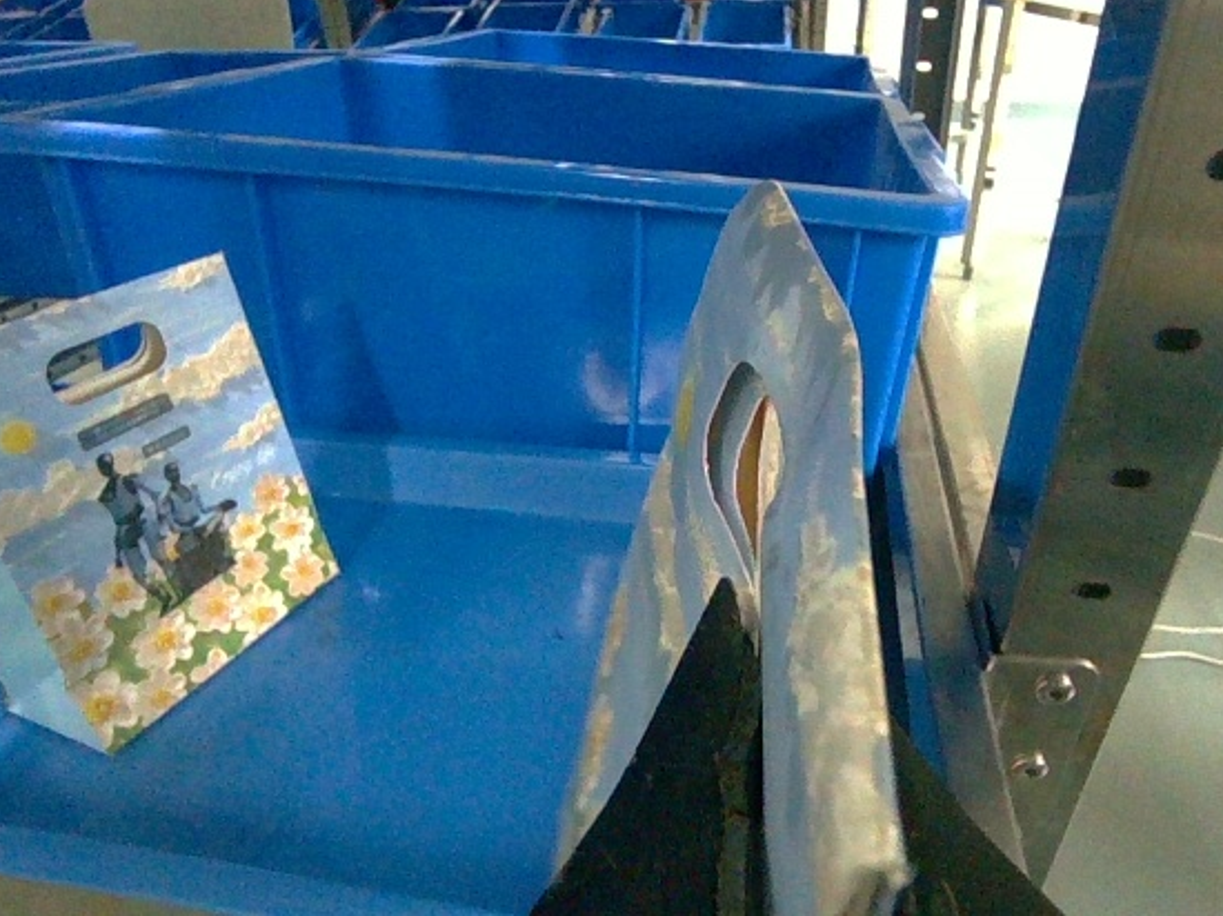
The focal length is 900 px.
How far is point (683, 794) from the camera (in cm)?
6.7
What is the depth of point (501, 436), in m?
0.472
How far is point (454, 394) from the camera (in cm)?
46.4
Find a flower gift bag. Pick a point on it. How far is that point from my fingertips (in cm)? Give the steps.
Where the fingertips would meet: pixel (756, 606), depth ~ 10.1 cm
Flower gift bag: pixel (134, 528), depth ~ 32.8 cm
Ahead = object depth - fingertip depth = 32.8 - 10.1 = 22.7 cm
Right of the fingertips ~ -21.0 cm
Down from the fingertips ~ 2.3 cm
Distance = sqrt(ahead**2 + right**2 + down**2) = sqrt(22.7**2 + (-21.0)**2 + 2.3**2) = 31.0 cm
